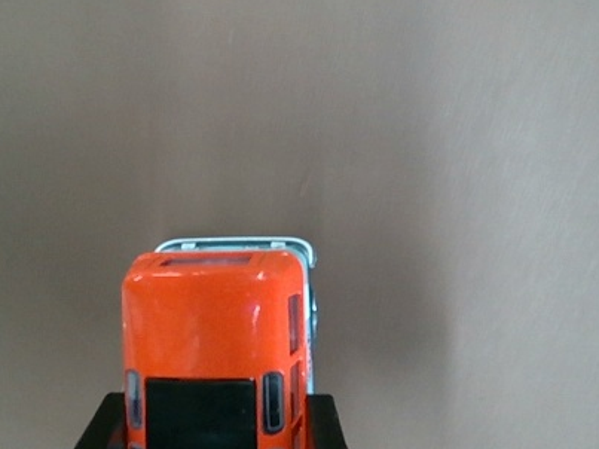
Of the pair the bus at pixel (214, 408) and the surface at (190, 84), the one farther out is the surface at (190, 84).
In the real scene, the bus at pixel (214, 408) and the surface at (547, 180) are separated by 0.123 m, point to point.
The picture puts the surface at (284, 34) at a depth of 0.192 m.
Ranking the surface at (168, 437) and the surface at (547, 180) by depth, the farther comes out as the surface at (547, 180).
